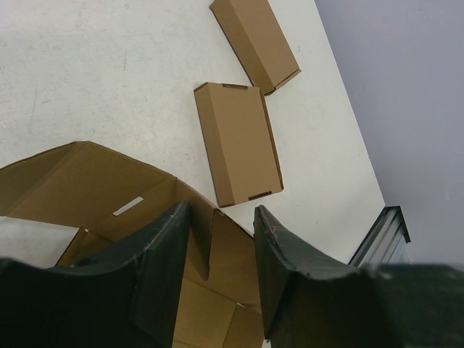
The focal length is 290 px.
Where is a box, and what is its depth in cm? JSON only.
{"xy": [233, 112], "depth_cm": 31.1}
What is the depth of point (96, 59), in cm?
24.7
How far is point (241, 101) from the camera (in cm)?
32.3
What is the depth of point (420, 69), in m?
0.525
